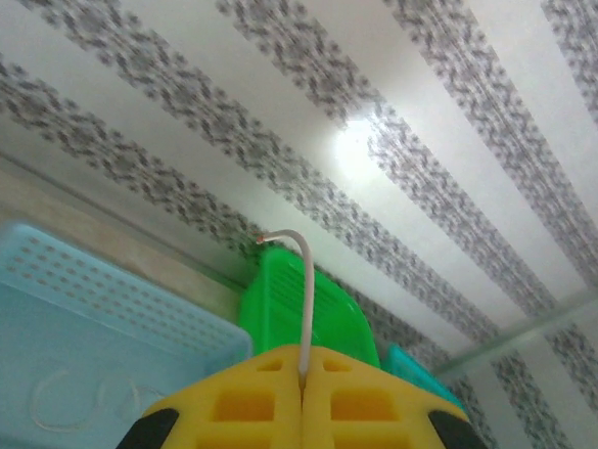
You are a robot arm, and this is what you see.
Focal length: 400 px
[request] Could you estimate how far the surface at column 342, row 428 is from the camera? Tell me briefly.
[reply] Somewhere near 2.4 inches.
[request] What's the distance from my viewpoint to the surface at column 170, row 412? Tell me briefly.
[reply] 2.5 inches or so.
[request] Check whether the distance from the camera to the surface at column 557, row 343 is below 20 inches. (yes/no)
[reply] no
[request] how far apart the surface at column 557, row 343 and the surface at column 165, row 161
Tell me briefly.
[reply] Just about 34.7 inches.
